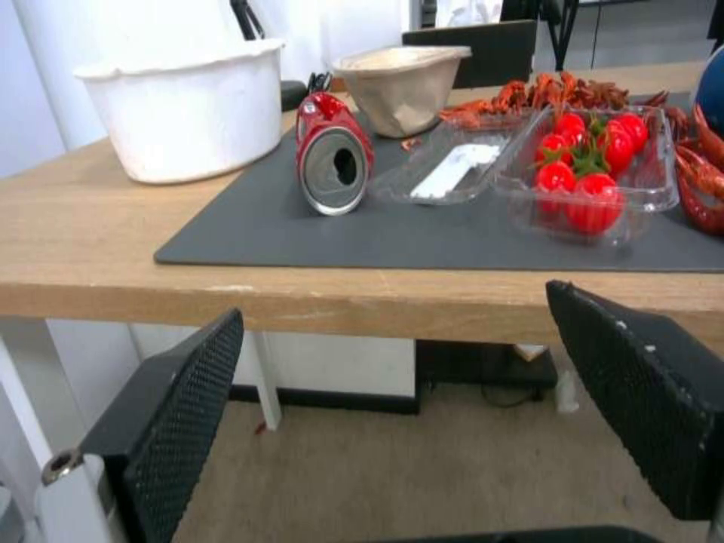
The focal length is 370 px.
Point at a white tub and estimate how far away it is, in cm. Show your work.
Position in the image: (200, 118)
Edge pixels: (106, 128), (280, 101)
Span in the image = sqrt((280 - 106)^2 + (128 - 101)^2) = 176 px
Actual span: about 18.7 cm
Depth = focal length * actual span / span in the image = 370 * 18.7 / 176 = 39.3 cm
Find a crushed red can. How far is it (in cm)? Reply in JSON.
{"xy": [335, 155], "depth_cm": 28.7}
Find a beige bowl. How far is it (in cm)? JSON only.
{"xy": [400, 85], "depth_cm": 40.1}
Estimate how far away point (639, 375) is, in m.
0.08
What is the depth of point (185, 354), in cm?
9.0
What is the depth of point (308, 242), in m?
0.27
